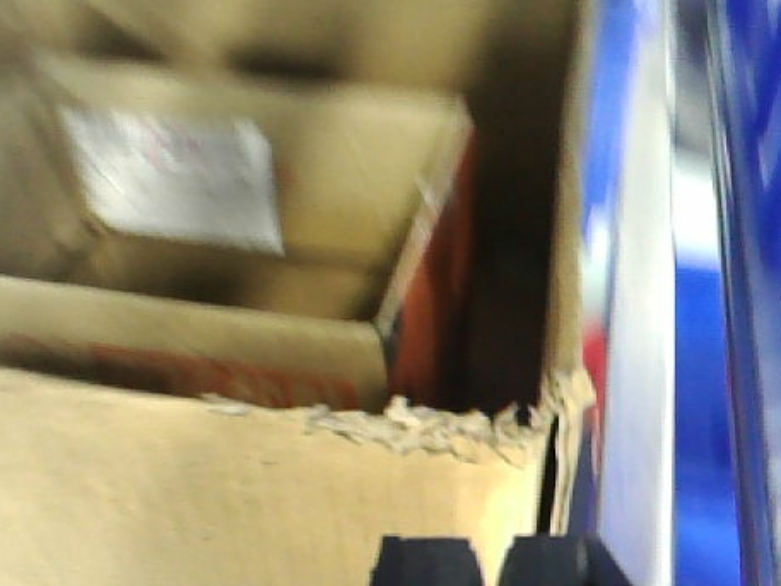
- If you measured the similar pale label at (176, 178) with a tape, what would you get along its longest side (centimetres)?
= 10.7
